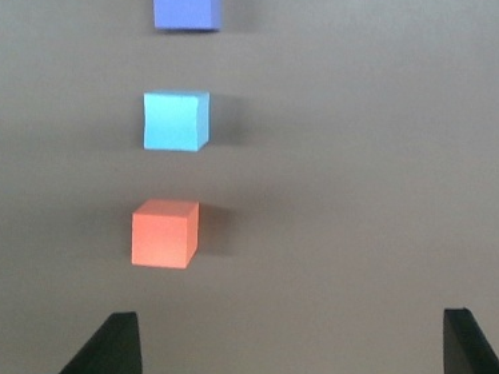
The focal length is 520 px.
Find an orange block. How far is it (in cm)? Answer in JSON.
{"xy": [164, 223], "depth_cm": 57.4}
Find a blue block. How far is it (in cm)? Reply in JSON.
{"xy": [176, 115], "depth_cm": 55.3}
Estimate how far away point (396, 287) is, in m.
0.655
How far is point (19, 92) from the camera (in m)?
0.604
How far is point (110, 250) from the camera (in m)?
0.640
